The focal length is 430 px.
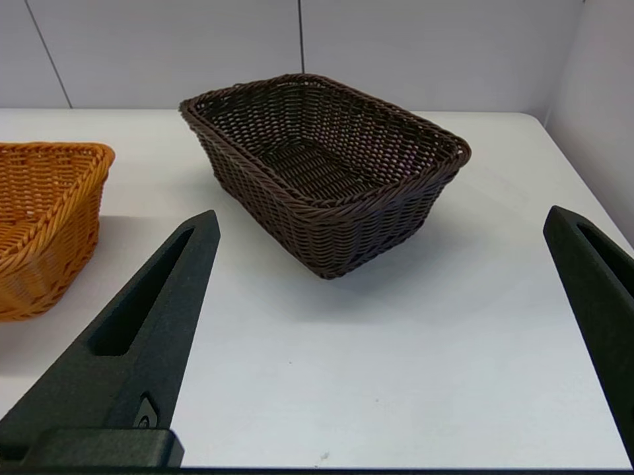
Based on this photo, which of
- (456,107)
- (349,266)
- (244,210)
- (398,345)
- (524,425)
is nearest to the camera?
(524,425)

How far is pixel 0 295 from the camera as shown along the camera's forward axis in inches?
12.68

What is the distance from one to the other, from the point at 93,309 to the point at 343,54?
47.4 cm

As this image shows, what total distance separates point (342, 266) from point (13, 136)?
572 millimetres

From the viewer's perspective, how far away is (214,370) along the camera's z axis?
311 millimetres

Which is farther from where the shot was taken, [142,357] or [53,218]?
[53,218]

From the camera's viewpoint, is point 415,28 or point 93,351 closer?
point 93,351

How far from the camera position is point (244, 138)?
1.726ft

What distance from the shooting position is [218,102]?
49.8 centimetres

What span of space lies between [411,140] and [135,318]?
0.387 meters

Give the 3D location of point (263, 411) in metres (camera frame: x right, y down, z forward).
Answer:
(-0.035, 0.115, 0.284)

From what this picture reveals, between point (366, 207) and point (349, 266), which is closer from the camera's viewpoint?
point (366, 207)

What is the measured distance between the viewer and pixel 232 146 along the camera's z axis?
0.389m

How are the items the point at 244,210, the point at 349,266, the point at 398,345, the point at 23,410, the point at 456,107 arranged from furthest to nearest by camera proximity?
the point at 456,107
the point at 244,210
the point at 349,266
the point at 398,345
the point at 23,410

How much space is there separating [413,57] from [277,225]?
383 millimetres

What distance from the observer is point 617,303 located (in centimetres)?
8.5

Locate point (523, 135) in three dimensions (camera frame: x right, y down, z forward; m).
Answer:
(0.294, -0.145, 0.589)

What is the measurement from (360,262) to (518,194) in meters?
0.221

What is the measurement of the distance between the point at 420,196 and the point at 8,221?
416 mm

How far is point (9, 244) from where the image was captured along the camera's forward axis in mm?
423

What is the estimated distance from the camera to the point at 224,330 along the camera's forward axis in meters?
0.341

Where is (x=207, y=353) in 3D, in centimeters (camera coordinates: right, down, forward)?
(-8.2, 8.7, 32.5)

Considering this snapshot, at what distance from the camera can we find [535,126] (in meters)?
0.610
